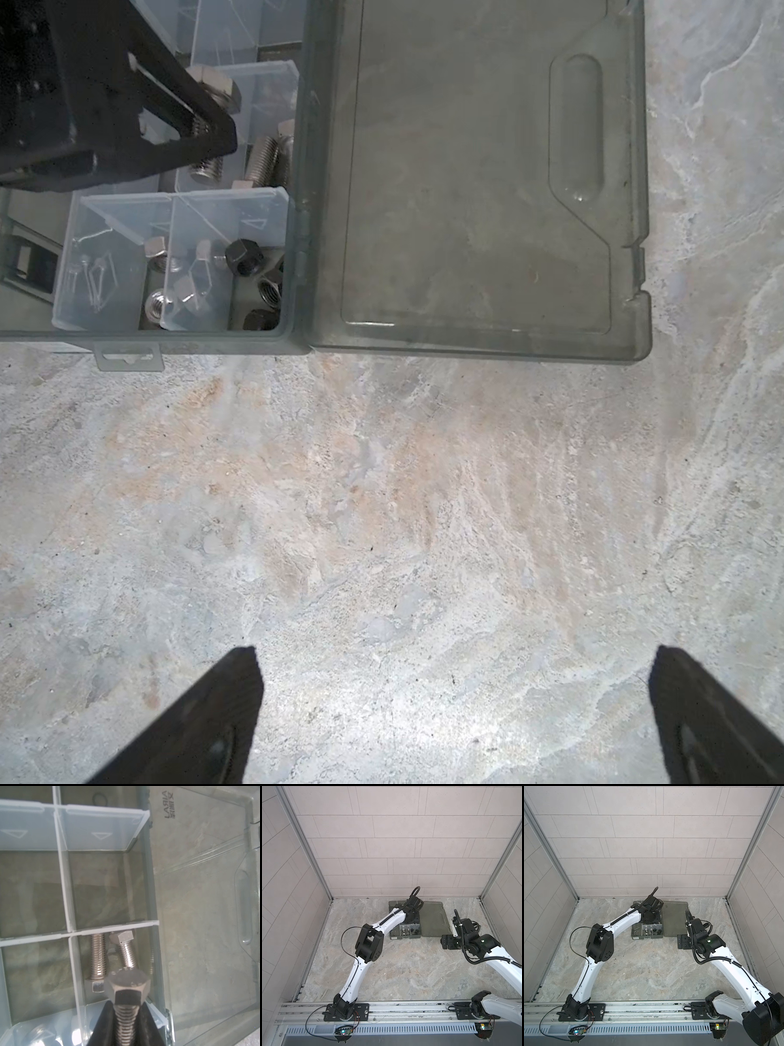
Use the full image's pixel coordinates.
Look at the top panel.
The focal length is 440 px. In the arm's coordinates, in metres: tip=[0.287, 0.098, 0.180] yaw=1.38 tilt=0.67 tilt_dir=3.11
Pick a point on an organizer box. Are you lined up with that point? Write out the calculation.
Organizer box: at (139, 343)
Spot straight below the gripper: (485, 570)
Gap right in the image ≈ -0.192 m
Gap up in the image ≈ 0.122 m
Image right, in the arm's axes = (cos(yaw), sin(yaw)) = (cos(1.38), sin(1.38)) = (0.190, 0.982)
Image up, in the arm's axes = (-sin(yaw), cos(yaw)) = (-0.982, 0.190)
Move = gap right · image right + gap up · image up = -0.192 · (0.190, 0.982) + 0.122 · (-0.982, 0.190) = (-0.156, -0.165) m
Goal = tip + move = (0.287, 0.098) + (-0.156, -0.165) = (0.131, -0.067) m
Distance to move = √((-0.156)² + (-0.165)²) = 0.227 m
Lined up (within 0.02 m)? 0.227 ≥ 0.02, so no
